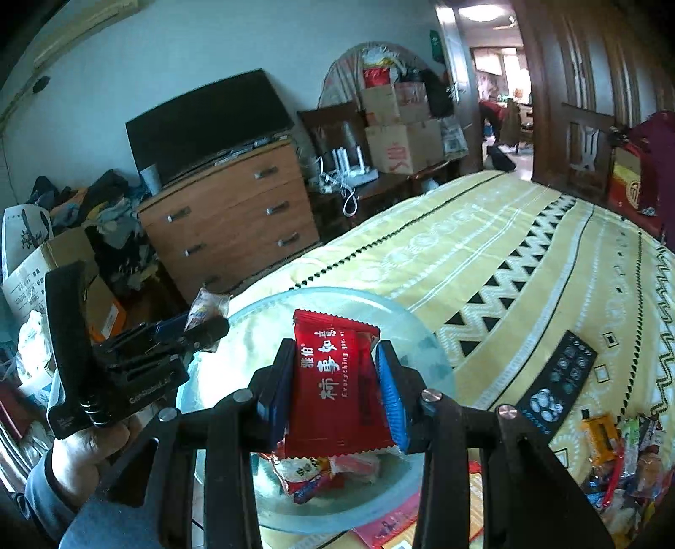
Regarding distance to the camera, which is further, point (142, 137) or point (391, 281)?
point (142, 137)

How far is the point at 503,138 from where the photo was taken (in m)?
2.93

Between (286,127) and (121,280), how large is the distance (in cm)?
109.2

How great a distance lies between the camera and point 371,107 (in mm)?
1382

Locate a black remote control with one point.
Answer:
[557, 393]

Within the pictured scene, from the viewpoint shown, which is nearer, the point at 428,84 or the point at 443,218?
the point at 443,218

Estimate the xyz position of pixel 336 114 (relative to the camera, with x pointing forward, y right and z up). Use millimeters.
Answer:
(1405, 1, 1055)

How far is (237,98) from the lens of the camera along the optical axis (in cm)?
103.0

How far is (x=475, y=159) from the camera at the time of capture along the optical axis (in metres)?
2.01

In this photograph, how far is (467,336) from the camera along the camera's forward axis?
0.41m

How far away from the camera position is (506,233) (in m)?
0.61

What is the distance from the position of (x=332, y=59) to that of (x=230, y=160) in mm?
1097

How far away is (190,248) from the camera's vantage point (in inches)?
39.47

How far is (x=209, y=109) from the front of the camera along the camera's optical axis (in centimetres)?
97.7

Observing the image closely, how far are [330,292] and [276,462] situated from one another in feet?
0.87

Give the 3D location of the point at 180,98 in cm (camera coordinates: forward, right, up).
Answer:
(91.0, -81.3, 95.0)

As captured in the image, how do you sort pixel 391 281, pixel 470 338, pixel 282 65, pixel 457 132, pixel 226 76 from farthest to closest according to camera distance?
pixel 457 132, pixel 282 65, pixel 226 76, pixel 391 281, pixel 470 338

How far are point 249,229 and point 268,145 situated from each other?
15.49 inches
